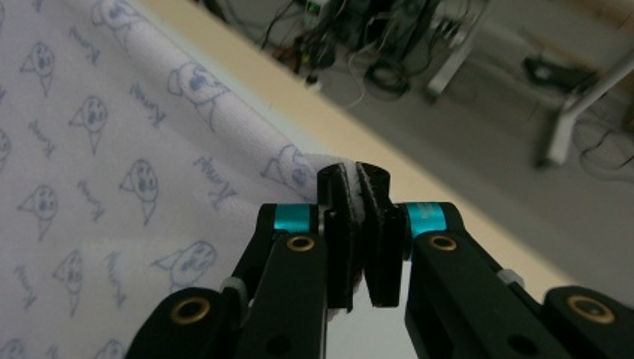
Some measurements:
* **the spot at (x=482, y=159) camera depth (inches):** 53.6
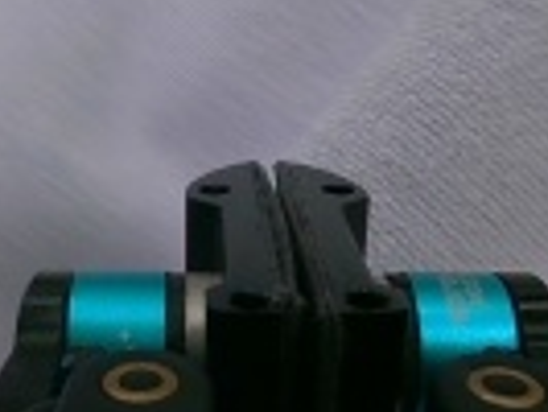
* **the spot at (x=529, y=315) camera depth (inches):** 3.3
